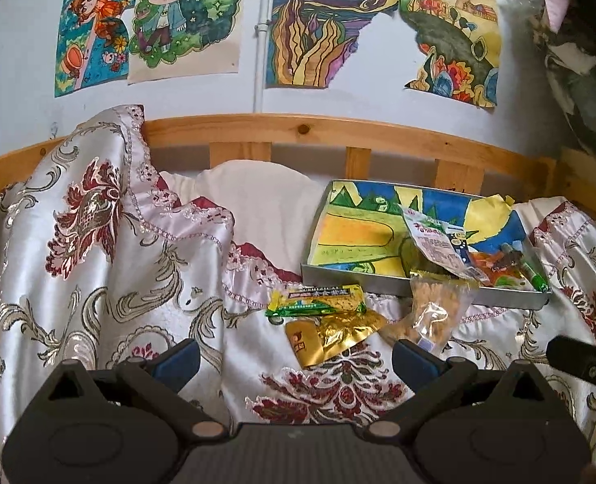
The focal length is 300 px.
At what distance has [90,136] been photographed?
0.336m

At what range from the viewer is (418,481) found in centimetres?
3.8

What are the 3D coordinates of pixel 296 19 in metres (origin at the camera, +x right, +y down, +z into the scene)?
(-0.002, -0.446, 0.482)

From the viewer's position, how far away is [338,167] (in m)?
0.559

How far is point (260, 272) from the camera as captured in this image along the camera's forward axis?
379mm

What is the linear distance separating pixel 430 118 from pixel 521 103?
0.269m

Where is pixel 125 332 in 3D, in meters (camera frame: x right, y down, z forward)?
(-0.142, 0.071, 0.211)

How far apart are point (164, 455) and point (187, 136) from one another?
0.568m

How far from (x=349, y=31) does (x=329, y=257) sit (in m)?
0.456

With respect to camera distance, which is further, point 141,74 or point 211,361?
point 141,74

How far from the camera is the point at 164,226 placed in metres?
0.371

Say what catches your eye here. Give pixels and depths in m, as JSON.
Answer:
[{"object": "pine rail", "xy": [294, 129], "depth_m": 0.519}, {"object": "crinkled gold foil pouch", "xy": [331, 337], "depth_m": 0.276}, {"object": "green bar", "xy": [317, 300], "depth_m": 0.320}, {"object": "white packet", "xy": [437, 243], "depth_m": 0.363}, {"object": "brocade bedspread", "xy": [140, 296], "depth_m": 0.254}, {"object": "shallow grey tray", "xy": [376, 280], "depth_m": 0.348}]

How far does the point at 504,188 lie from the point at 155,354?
0.718 m

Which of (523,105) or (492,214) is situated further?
(523,105)

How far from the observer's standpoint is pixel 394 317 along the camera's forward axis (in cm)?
32.4

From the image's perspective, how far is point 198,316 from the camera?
25.6 cm

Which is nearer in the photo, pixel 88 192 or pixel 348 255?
pixel 88 192

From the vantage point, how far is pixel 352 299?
12.42 inches
